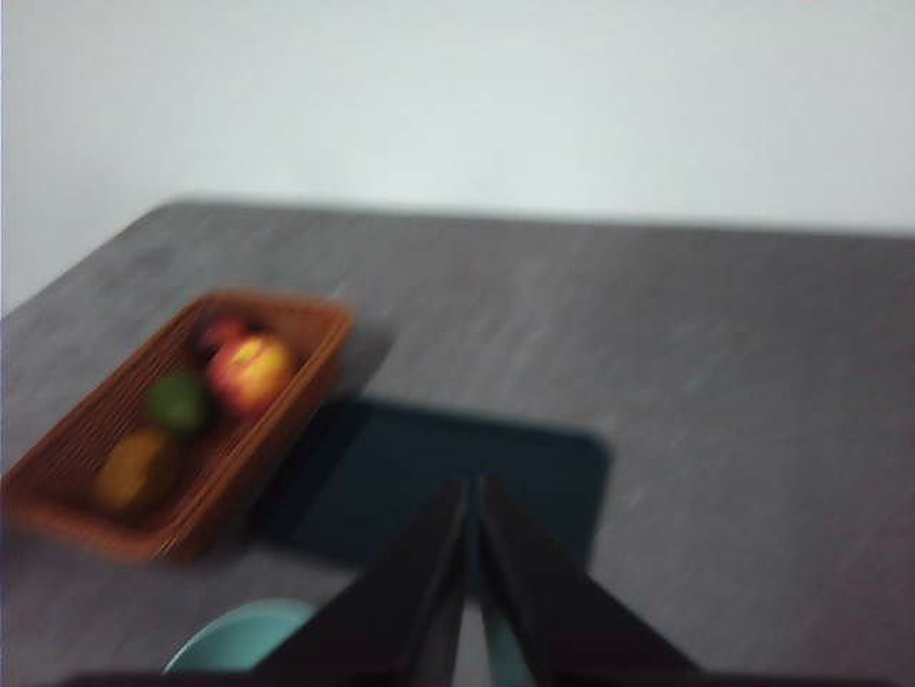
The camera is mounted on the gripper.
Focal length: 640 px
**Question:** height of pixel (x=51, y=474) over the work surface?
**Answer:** 4.0 centimetres

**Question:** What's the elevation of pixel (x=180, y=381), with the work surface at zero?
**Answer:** 5.9 centimetres

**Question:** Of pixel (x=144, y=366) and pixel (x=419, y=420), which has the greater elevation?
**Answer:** pixel (x=144, y=366)

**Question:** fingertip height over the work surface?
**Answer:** 31.9 centimetres

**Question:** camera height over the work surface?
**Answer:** 42.1 centimetres

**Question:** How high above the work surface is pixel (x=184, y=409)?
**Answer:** 5.0 centimetres

